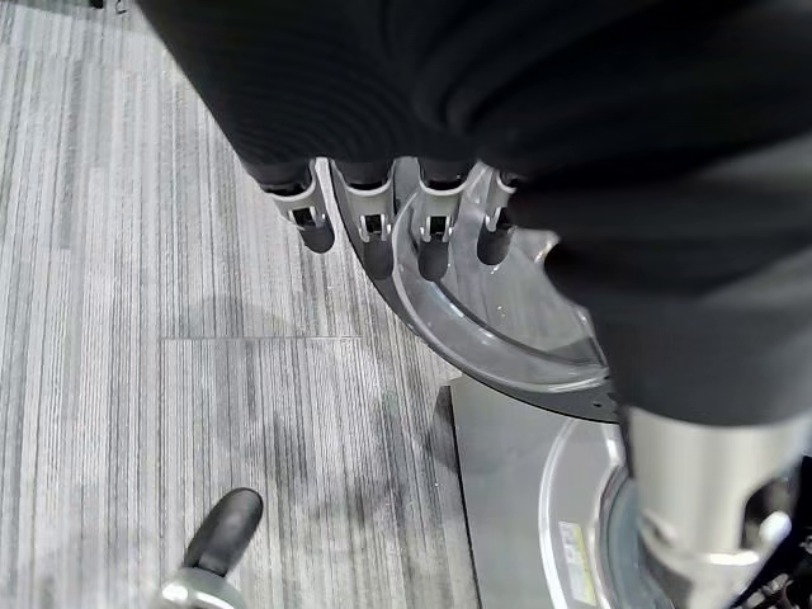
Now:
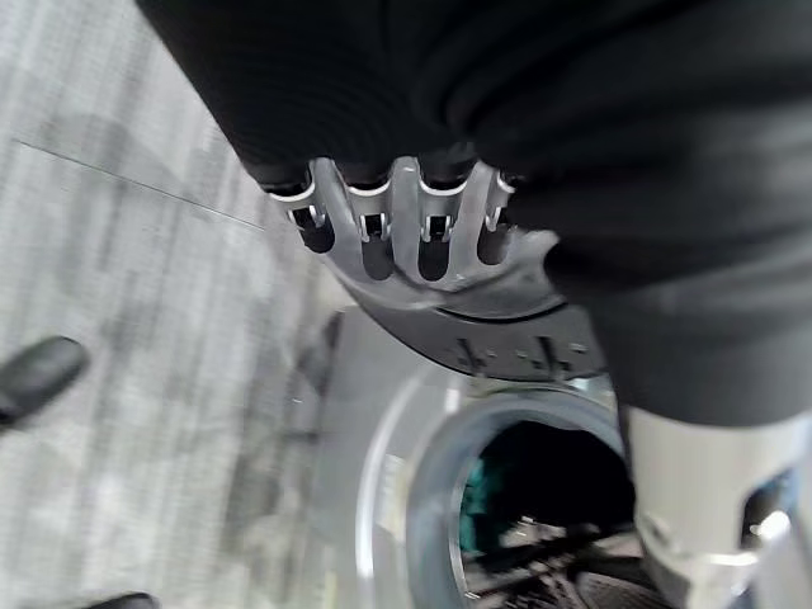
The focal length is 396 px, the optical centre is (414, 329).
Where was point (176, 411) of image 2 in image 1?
[341, 526]
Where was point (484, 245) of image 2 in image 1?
on the gripper
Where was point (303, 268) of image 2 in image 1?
[401, 358]
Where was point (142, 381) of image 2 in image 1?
[306, 507]
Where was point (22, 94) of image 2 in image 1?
[158, 301]
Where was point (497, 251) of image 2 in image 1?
on the gripper
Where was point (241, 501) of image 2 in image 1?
[419, 600]
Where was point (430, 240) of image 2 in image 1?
on the gripper
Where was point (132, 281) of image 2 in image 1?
[275, 420]
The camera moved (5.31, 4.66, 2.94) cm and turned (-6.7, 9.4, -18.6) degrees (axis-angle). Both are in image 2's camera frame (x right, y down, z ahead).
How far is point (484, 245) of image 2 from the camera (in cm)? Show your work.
Same point in image 1: it moves with the camera, so can't triangulate
Depth by eye: about 14.9 cm
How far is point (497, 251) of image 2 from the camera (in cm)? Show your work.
Same point in image 1: it moves with the camera, so can't triangulate
Depth by eye: about 14.9 cm
